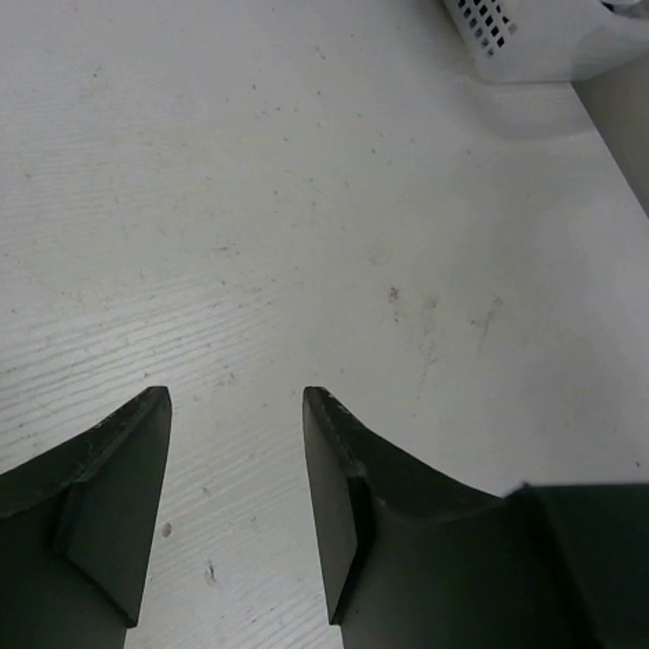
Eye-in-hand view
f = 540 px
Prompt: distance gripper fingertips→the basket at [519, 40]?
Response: Roughly 17.3 in.

